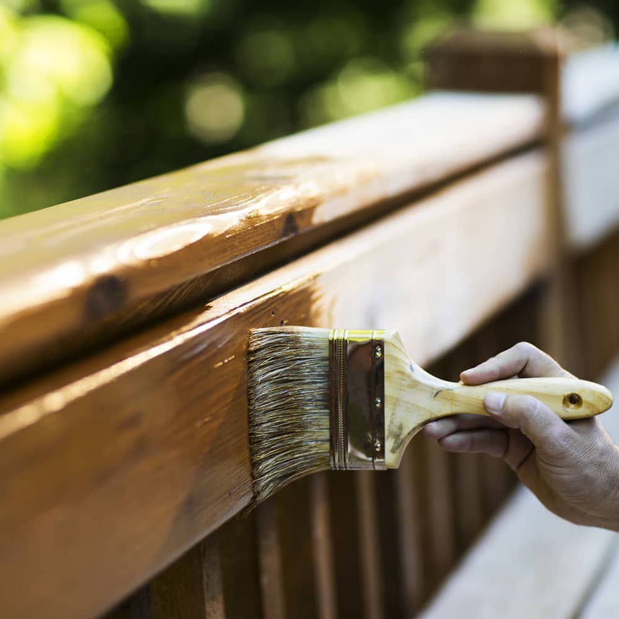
How far is the paintbrush at (362, 401) located from the wooden baluster at (410, 528)? Roughly is fine.

32 centimetres.

How far is the metal ferrule at (357, 399) located from the railing post at (541, 80)? Roughly is fine.

56 centimetres.

How far is the brush wooden handle at (460, 398) located from pixel (390, 494)? Roughly is fine.

29 centimetres.

How far is pixel (54, 353) located from pixel (177, 247)? Roughly is fine.

9 centimetres.

